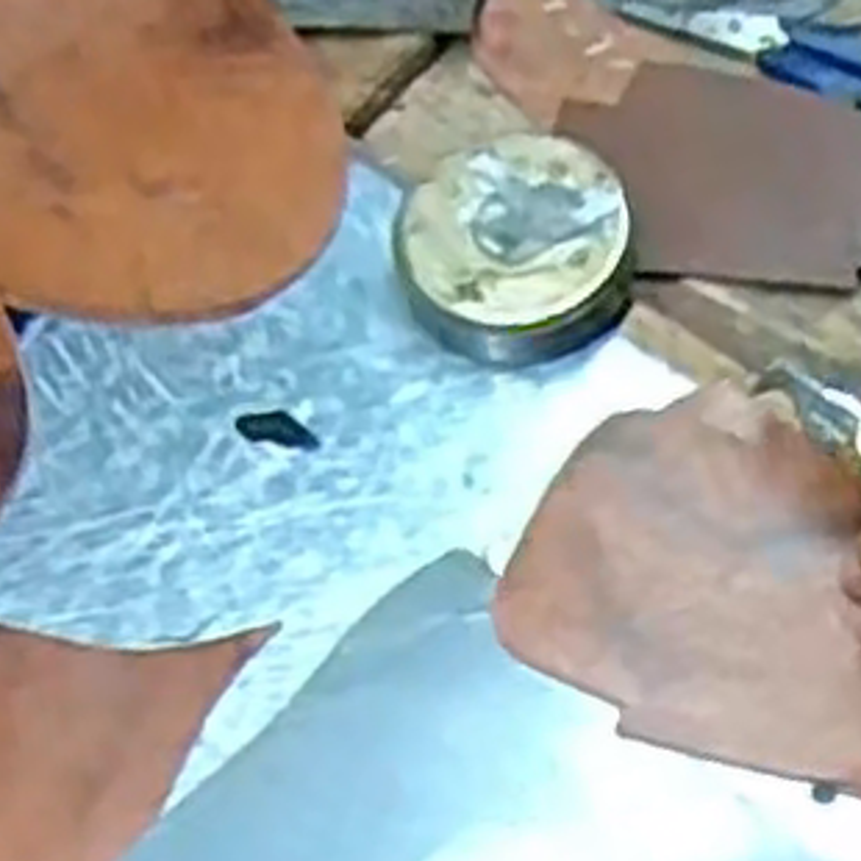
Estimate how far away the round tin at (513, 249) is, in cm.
60.2
